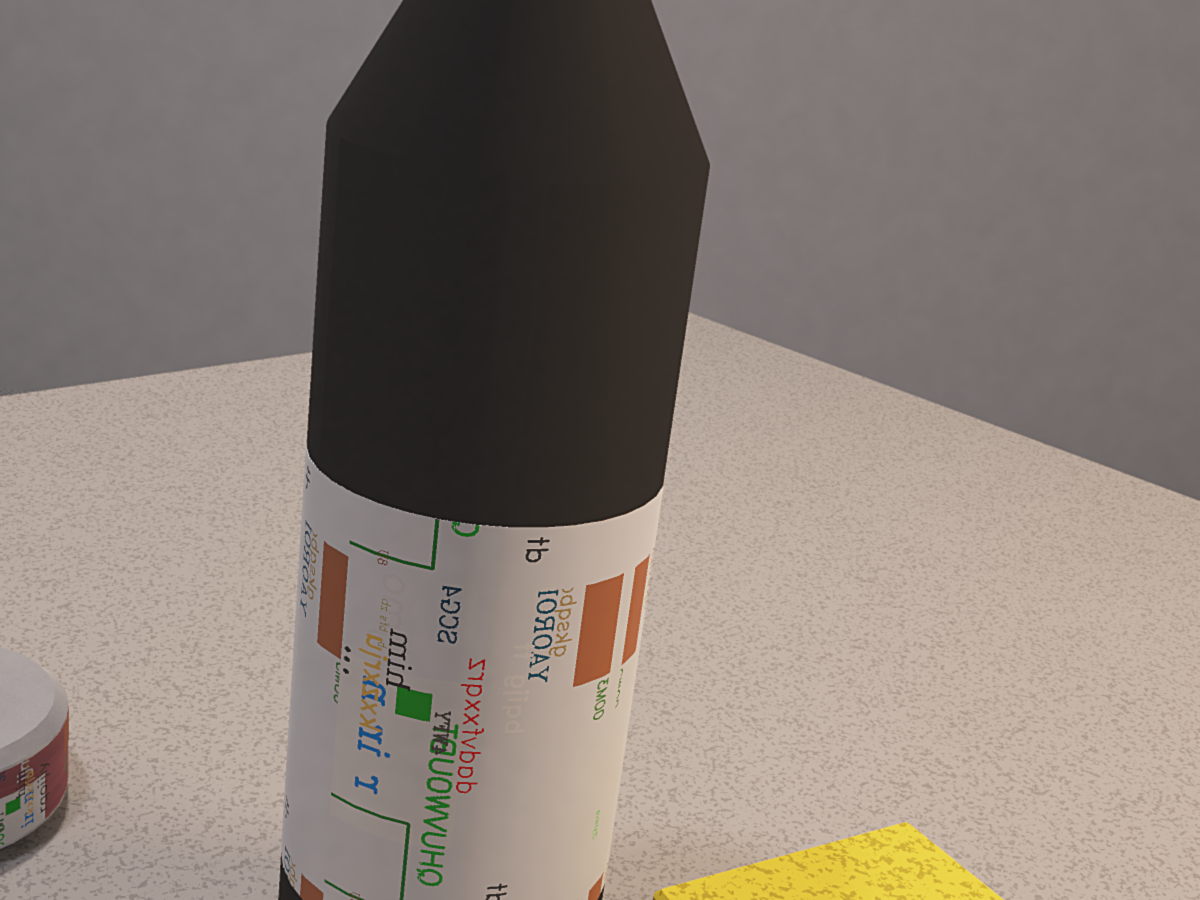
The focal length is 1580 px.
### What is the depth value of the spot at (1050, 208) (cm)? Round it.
291 centimetres

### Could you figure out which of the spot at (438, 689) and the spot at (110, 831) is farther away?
The spot at (110, 831)

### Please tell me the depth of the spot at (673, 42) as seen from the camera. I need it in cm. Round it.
278 centimetres

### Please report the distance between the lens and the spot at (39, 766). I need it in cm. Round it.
47 centimetres

